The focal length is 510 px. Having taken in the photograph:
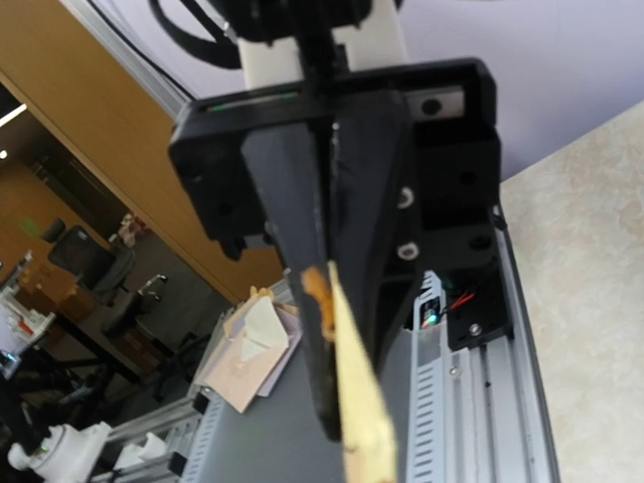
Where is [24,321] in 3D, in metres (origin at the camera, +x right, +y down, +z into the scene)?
(-1.793, 0.488, 2.877)

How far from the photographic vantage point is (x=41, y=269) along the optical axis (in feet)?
18.46

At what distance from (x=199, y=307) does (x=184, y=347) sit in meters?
0.45

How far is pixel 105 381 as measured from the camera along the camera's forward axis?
3.45 meters

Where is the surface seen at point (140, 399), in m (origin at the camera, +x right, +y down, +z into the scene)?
(-1.201, 1.074, 3.305)

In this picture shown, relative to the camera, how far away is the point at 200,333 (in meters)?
3.29

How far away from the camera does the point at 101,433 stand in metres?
0.90

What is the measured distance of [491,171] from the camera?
0.16 metres

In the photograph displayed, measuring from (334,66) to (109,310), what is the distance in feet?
17.13

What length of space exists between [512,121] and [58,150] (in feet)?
18.08

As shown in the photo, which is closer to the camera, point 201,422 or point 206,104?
point 206,104

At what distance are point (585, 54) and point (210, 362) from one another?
74.6 cm

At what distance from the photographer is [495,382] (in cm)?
44.4

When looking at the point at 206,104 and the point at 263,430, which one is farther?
the point at 263,430

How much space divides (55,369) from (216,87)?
131.90 inches

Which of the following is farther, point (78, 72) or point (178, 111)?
point (78, 72)

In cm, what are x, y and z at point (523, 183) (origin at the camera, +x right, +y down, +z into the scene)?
(26.9, -7.6, 64.0)

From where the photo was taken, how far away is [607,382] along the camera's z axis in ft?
1.20

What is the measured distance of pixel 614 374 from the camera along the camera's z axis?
36.4cm

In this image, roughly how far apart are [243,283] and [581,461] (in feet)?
4.81

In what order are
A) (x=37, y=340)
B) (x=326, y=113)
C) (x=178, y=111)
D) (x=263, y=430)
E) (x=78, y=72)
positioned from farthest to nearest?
(x=37, y=340) > (x=78, y=72) > (x=178, y=111) > (x=263, y=430) > (x=326, y=113)

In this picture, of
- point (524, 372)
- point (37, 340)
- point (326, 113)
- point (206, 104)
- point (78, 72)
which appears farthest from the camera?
point (37, 340)

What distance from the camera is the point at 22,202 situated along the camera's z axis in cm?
523.7
